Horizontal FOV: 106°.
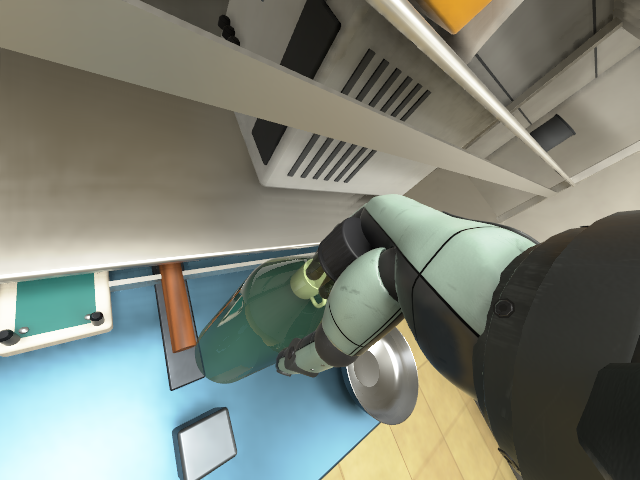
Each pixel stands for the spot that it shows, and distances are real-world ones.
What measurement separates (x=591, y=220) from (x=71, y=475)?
3.09 metres

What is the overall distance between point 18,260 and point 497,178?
1078 millimetres

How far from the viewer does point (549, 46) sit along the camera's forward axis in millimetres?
1379

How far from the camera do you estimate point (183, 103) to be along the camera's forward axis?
63.3cm

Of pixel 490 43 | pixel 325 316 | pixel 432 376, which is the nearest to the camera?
pixel 325 316

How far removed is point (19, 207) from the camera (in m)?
0.35

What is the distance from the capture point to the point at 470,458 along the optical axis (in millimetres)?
1809

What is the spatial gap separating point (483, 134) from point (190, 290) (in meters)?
2.25

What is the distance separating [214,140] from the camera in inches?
24.69

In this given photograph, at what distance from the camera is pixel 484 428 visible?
6.716ft

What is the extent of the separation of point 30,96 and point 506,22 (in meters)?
1.74

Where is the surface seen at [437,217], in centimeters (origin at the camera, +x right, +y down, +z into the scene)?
(4.2, -0.8, 8.5)

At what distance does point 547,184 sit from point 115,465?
307.3 centimetres

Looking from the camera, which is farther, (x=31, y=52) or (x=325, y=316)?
(x=31, y=52)

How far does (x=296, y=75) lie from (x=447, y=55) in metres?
0.17

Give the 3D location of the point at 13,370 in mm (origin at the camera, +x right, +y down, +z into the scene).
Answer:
(-445, 189, 347)

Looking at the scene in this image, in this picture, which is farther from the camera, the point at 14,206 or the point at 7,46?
the point at 14,206

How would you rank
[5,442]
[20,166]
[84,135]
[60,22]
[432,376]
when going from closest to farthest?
[60,22]
[5,442]
[20,166]
[84,135]
[432,376]

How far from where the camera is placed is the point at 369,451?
143.1 centimetres

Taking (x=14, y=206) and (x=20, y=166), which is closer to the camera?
(x=14, y=206)

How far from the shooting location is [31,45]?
0.468 ft

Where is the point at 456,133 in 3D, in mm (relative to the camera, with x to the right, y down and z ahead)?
(412, -322, 722)

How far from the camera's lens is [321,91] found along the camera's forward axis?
24.4 cm
